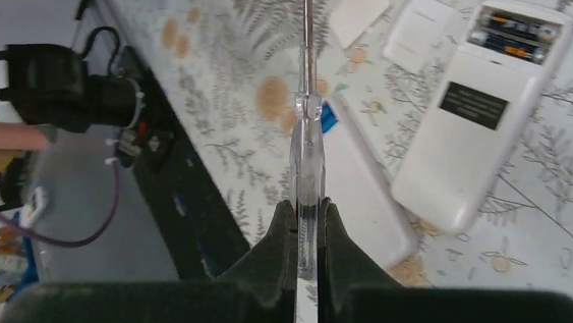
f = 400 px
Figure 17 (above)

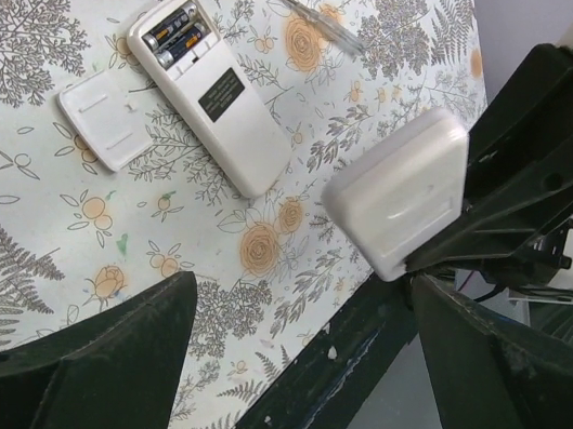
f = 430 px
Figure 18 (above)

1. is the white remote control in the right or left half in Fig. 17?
right
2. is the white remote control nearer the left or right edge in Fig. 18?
left
